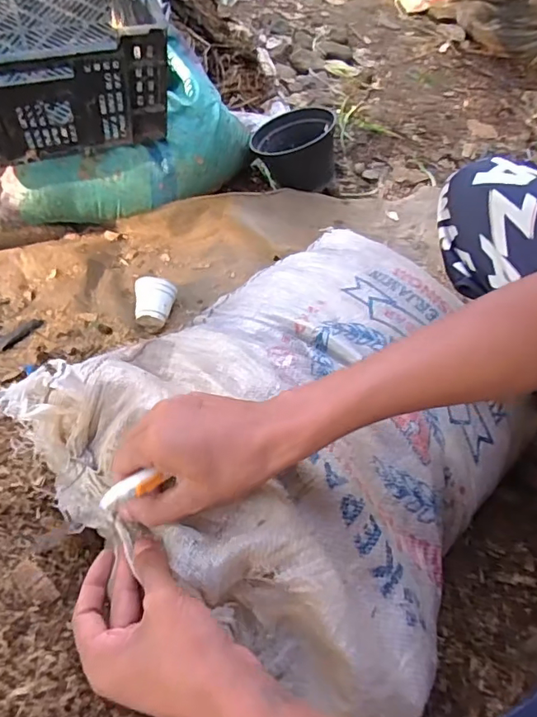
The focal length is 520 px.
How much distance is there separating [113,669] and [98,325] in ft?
2.083

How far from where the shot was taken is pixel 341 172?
116.1 cm

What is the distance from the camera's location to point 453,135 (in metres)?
1.216

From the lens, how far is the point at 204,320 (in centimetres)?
69.0

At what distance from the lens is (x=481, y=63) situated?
142.3 centimetres

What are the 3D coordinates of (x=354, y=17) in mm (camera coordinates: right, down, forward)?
(265, -1054, 1504)

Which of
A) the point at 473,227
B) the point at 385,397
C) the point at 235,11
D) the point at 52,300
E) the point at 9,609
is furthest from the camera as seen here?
the point at 235,11

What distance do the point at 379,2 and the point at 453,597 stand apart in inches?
67.06

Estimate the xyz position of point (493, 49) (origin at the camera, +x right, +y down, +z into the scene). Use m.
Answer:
(0.662, -0.908, 1.437)

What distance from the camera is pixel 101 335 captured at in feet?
2.866

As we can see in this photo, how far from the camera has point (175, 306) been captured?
942 mm

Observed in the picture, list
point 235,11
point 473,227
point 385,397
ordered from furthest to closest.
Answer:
point 235,11
point 473,227
point 385,397

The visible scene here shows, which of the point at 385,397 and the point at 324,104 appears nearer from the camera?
the point at 385,397

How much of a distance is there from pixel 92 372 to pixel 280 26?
137.8 cm

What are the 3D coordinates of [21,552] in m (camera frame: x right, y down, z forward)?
(-0.217, 0.167, 0.469)

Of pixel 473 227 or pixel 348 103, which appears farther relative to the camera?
pixel 348 103

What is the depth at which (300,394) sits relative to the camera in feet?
1.289

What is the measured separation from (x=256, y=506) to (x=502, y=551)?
459 millimetres

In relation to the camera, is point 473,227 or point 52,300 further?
point 52,300

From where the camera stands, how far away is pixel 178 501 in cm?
38.8

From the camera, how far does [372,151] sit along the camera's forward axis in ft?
3.899

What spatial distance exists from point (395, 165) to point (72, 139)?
0.711m

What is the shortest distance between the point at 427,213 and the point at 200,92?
0.517 meters
